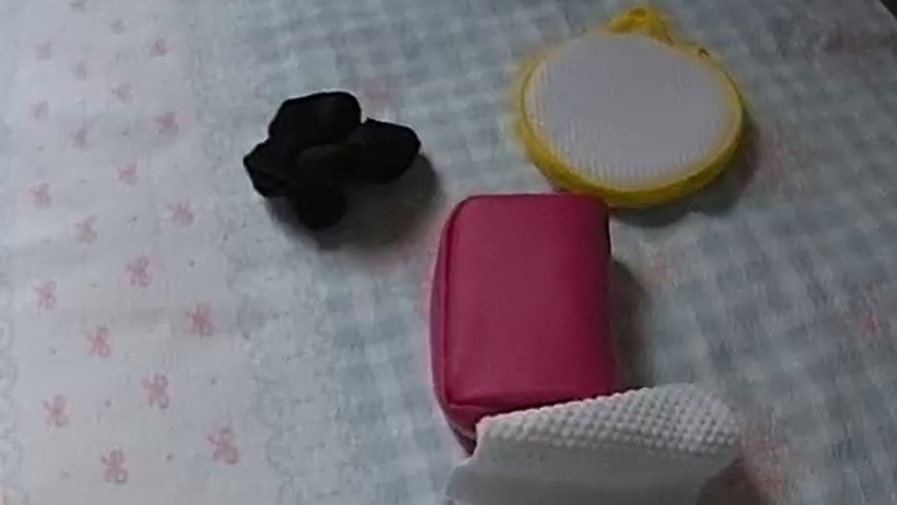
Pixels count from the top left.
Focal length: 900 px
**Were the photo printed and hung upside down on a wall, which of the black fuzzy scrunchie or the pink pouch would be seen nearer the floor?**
The black fuzzy scrunchie

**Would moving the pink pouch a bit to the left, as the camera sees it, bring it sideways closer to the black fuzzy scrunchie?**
Yes

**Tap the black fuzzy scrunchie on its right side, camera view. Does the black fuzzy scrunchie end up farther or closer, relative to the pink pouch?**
Farther

